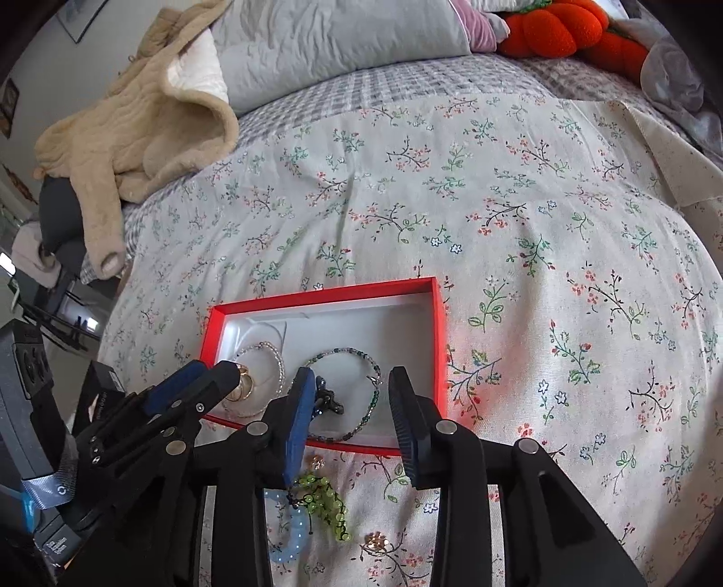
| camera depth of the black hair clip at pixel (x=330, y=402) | 15.3 centimetres |
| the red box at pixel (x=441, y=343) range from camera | 13.5 centimetres |
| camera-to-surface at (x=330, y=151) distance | 33.7 centimetres |
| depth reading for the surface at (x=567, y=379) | 14.1 centimetres |
